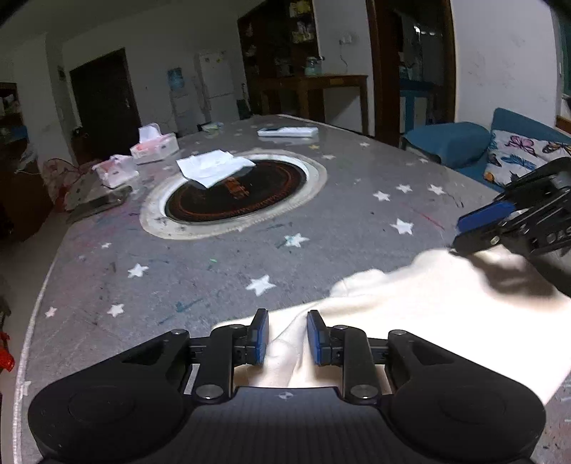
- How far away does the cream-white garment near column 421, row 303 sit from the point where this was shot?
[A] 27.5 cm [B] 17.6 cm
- B
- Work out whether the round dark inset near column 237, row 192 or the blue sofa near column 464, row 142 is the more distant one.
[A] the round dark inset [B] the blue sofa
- B
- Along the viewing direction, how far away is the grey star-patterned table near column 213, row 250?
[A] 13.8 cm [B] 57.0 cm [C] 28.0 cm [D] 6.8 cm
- C
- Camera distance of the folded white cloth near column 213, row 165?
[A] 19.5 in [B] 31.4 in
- A
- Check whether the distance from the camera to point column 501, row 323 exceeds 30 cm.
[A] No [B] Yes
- A
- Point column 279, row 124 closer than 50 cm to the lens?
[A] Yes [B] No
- B
